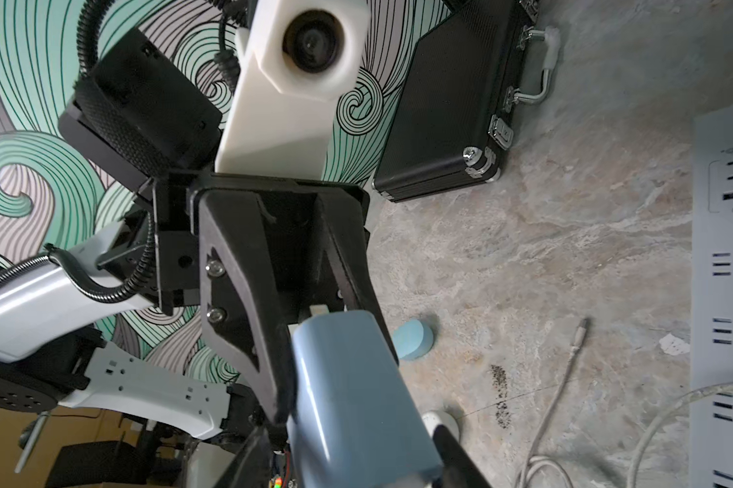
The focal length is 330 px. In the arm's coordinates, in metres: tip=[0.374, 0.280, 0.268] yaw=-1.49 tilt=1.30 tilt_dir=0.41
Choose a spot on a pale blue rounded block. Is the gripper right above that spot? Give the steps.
Pale blue rounded block: at (352, 404)
Spot straight below the gripper: (344, 444)
Gap right in the image ≈ 0.019 m
Gap up in the image ≈ 0.003 m
Image right, in the arm's axes = (cos(yaw), sin(yaw)) = (cos(-1.49), sin(-1.49)) = (0.081, -0.997)
Image up, in the arm's axes = (-sin(yaw), cos(yaw)) = (0.997, 0.081)
Move = gap right × image right + gap up × image up = 0.019 × (0.081, -0.997) + 0.003 × (0.997, 0.081) = (0.005, -0.019) m
Target = tip + move = (0.374, 0.280) + (0.005, -0.019) = (0.379, 0.261) m
Distance to move = √(0.005² + (-0.019)²) = 0.01965 m
Lined up (within 0.02 m)? 0.01965 < 0.02, so yes
